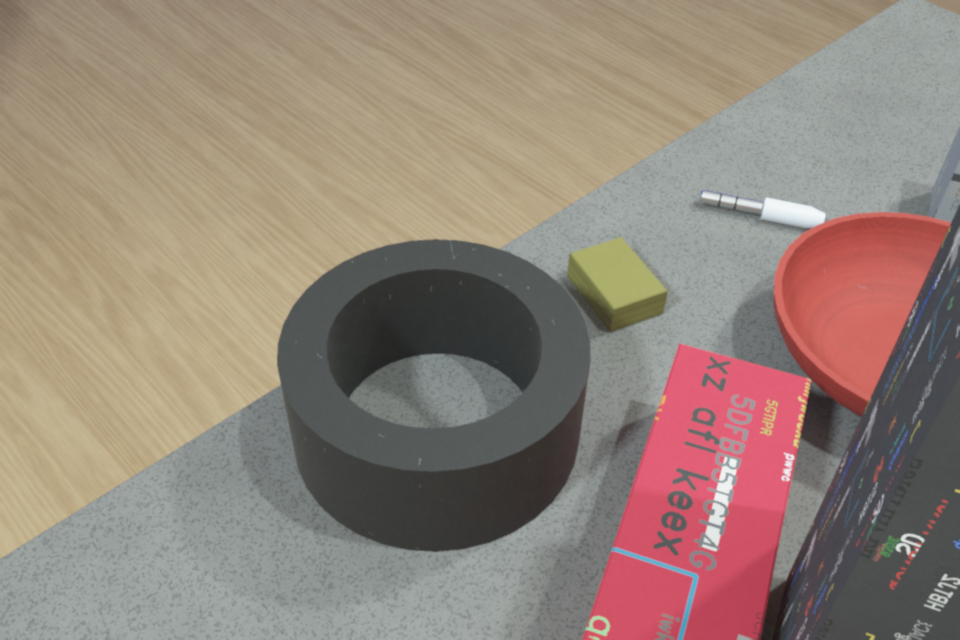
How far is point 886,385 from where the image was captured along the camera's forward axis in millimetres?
250

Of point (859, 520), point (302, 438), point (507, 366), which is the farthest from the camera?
point (507, 366)

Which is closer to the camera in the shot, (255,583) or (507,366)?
(255,583)

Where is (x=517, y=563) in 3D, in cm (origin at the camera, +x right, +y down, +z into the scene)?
(1.3, 8.4, 34.7)

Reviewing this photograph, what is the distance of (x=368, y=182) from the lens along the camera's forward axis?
6.322 feet

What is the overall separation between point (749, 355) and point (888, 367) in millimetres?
160

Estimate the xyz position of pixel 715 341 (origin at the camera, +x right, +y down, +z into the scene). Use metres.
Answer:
(0.099, 0.009, 0.421)

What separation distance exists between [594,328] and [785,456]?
11.5cm

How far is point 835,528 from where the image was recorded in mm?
260

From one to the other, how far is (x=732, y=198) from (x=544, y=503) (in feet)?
0.639

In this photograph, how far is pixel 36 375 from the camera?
1578 millimetres

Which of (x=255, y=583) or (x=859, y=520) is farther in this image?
(x=255, y=583)

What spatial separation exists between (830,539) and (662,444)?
0.081 metres

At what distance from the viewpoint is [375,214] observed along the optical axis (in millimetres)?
1861

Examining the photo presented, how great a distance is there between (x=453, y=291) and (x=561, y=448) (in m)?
0.080

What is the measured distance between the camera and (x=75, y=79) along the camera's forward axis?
215.9 centimetres

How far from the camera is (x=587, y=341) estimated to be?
0.355 meters

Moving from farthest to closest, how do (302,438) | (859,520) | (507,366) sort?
(507,366), (302,438), (859,520)

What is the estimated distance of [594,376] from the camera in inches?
16.02

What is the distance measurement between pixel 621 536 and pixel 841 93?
1.136 ft

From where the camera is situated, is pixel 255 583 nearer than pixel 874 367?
Yes

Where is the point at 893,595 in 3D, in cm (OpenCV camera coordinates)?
(8.7, 5.8, 21.1)

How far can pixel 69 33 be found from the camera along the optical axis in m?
2.289
